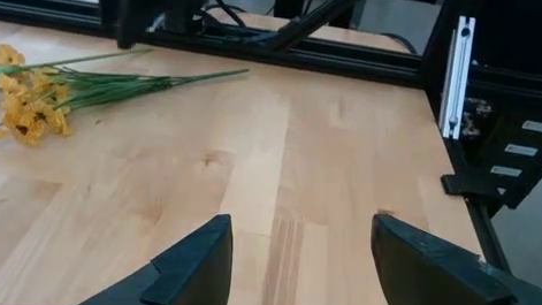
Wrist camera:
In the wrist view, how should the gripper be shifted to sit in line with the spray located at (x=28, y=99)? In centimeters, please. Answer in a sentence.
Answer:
Move 24.2 centimeters to the left and 0.0 centimeters up.
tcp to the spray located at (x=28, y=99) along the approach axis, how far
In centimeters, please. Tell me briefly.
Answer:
26.2 centimeters.
